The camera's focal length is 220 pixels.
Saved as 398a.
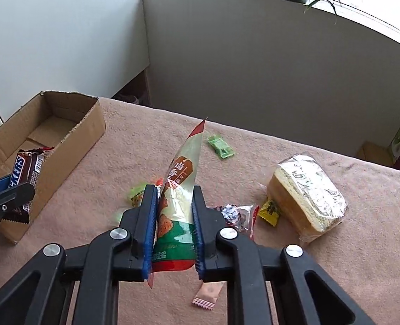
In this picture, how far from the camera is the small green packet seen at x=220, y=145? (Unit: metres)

approx. 0.34 metres

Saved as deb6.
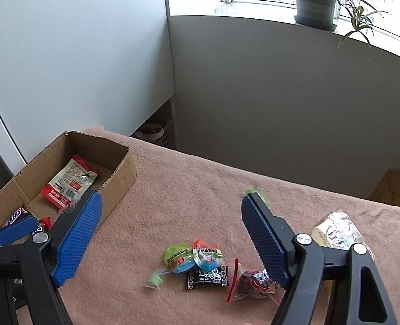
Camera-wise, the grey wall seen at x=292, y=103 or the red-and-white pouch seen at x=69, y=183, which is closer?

the red-and-white pouch

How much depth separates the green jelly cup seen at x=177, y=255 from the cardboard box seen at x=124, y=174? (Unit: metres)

approx. 0.06 metres

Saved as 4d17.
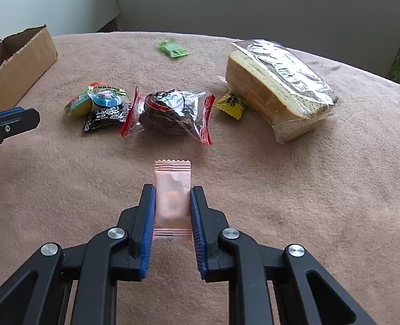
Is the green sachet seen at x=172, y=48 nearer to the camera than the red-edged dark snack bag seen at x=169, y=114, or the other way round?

the red-edged dark snack bag

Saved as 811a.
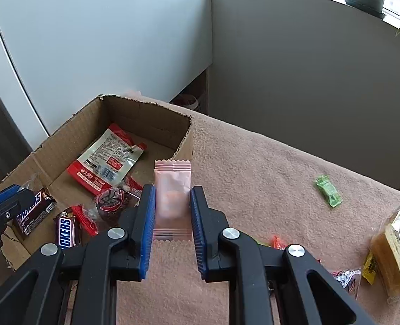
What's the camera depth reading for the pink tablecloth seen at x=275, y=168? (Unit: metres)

approx. 0.29 metres

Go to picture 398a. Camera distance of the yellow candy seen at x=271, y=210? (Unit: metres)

approx. 0.27 metres

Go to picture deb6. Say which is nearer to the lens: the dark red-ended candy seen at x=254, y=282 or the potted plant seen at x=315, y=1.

the dark red-ended candy

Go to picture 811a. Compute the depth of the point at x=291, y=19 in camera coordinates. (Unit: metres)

approx. 0.51 metres

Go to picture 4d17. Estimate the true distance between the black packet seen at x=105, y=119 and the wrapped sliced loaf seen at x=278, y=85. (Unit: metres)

approx. 0.16 metres

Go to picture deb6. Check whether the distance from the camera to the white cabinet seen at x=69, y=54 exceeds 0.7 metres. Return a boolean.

false

